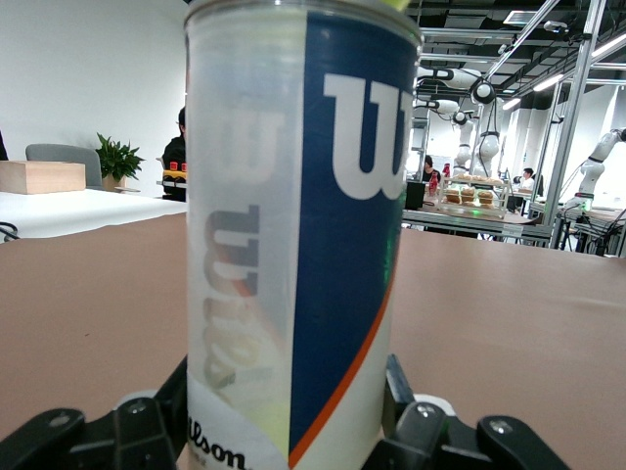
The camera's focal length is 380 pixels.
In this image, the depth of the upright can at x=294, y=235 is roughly 3 inches.
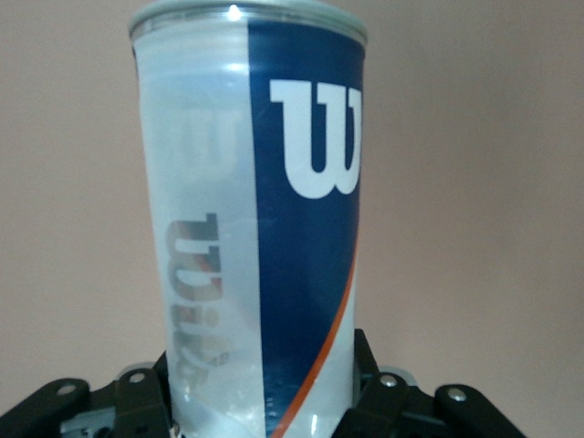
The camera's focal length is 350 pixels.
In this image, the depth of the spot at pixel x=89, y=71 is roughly 9 inches.
